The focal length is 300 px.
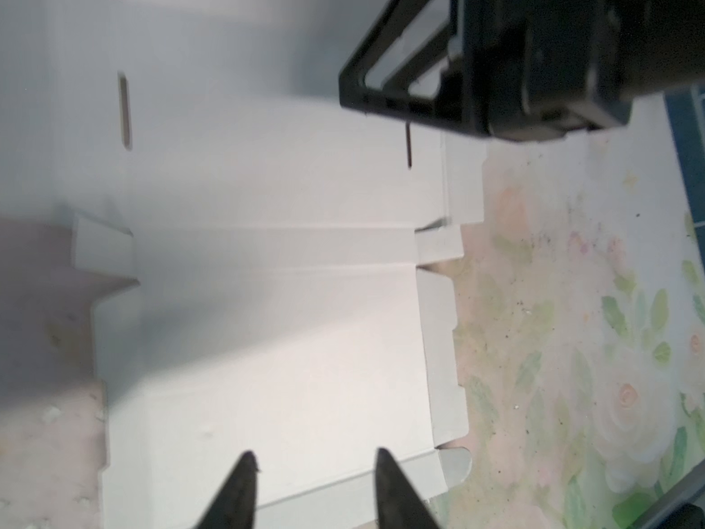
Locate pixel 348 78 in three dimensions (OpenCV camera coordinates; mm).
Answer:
(-3, -85, 157)

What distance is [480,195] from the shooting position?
293 mm

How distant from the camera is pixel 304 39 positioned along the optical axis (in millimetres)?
235

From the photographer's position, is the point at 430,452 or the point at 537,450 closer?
the point at 430,452

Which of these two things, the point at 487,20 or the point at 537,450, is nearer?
the point at 487,20

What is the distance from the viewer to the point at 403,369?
23.0 cm

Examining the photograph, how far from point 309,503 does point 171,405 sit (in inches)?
4.15

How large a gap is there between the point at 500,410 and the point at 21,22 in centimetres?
40.7

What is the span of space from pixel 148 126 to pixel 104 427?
0.164m

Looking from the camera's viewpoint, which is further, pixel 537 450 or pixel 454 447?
pixel 537 450

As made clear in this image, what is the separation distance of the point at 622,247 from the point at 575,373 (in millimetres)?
154

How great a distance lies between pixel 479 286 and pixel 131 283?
0.860 ft

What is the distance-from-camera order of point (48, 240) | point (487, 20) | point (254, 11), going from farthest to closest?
point (254, 11), point (48, 240), point (487, 20)

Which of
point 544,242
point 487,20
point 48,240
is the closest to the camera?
point 487,20

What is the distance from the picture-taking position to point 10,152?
0.143 meters

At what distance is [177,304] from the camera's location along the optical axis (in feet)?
0.548

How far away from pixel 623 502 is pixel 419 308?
0.297 meters

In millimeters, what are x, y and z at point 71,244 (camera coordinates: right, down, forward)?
(-154, -11, 148)

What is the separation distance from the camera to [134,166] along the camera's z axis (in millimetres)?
168

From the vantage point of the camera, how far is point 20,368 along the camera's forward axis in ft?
0.424

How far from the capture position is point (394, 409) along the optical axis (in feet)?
0.729

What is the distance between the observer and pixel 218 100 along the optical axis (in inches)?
7.79

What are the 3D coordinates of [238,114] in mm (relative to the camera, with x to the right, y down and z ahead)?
(-78, -93, 202)
